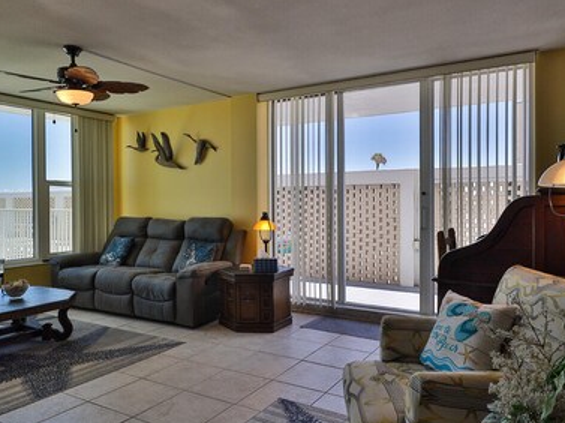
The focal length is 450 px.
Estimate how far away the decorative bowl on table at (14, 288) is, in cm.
392.6
